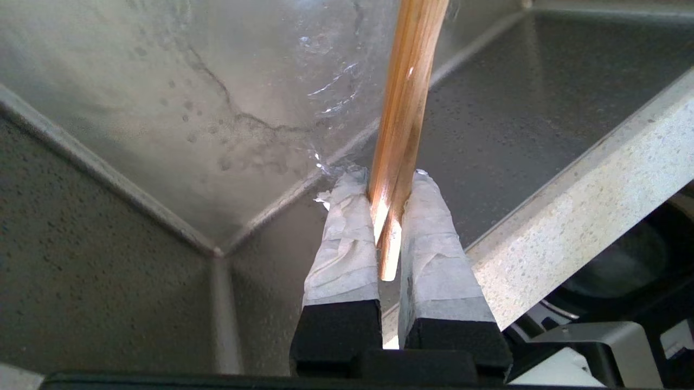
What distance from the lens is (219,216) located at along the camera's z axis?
15.52 inches

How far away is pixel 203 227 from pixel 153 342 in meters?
0.155

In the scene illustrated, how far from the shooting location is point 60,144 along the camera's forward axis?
305 millimetres

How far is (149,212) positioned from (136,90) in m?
0.122

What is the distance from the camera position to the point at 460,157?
298mm

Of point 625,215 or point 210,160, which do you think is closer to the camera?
point 625,215

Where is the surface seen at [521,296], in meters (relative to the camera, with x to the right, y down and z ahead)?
(0.136, 0.075, 0.274)

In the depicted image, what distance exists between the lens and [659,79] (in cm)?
25.0

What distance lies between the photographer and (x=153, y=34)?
30.3cm

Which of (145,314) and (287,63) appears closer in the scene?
(145,314)

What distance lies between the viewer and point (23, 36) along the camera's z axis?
0.902ft

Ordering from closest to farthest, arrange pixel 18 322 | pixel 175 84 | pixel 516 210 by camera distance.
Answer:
pixel 18 322
pixel 516 210
pixel 175 84

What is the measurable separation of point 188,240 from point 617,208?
1.326 feet

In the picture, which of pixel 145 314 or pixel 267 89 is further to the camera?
pixel 267 89

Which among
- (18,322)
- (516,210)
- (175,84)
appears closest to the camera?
(18,322)

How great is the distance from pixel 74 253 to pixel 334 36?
30.2cm

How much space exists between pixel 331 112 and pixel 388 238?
0.983ft

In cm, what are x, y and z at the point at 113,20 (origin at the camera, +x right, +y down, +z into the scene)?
(-19.9, -15.2, 29.0)

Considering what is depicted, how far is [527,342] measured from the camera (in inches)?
19.05

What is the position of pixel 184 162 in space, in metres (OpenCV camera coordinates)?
(-0.170, -0.040, 0.358)

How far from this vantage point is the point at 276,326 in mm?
304

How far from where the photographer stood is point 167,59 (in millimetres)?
314

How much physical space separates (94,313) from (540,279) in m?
0.323
